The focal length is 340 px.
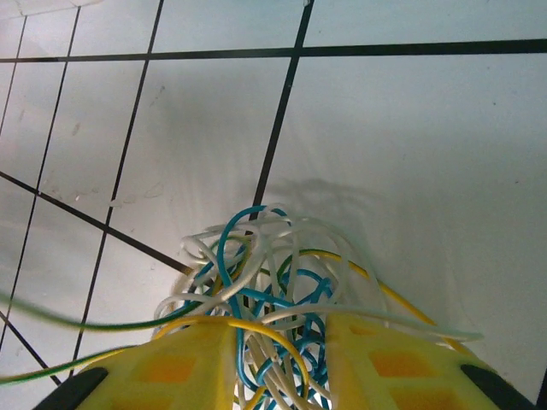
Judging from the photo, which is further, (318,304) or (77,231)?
(77,231)

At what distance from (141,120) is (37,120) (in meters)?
0.137

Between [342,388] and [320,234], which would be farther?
[320,234]

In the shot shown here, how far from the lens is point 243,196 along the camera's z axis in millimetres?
140

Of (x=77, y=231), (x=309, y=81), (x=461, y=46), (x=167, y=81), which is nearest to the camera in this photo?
(x=461, y=46)

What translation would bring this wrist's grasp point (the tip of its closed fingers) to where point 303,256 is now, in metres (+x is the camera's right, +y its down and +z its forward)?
(0.009, -0.017, 0.027)

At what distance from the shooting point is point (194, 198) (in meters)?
0.155

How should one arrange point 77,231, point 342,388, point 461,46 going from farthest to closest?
point 77,231 → point 461,46 → point 342,388

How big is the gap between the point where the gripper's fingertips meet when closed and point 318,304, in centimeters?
1.8

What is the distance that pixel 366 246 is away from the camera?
0.109m

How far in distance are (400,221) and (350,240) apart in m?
0.017

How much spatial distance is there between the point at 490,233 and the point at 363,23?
0.082 meters

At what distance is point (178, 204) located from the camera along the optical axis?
0.528ft

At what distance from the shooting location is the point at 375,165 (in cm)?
11.1

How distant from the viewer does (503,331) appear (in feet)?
0.285

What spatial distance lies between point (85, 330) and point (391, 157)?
188mm

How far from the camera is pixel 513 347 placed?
0.281ft

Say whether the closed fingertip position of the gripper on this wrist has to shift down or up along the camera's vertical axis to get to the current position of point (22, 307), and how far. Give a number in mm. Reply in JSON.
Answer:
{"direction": "down", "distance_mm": 36}

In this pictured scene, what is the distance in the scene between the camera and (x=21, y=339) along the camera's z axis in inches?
9.27

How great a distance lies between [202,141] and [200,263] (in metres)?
0.056

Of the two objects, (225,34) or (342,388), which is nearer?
(342,388)

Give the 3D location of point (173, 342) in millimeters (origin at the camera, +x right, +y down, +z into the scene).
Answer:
(-22, 30, 75)

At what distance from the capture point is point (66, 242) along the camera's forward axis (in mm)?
216

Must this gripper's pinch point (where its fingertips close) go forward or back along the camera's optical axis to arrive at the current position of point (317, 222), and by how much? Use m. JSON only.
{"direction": "forward", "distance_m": 0.025}

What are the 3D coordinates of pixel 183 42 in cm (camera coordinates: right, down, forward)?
(-4.6, -8.5, 17.2)

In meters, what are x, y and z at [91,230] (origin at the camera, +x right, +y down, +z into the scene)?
(-0.109, 0.013, 0.201)
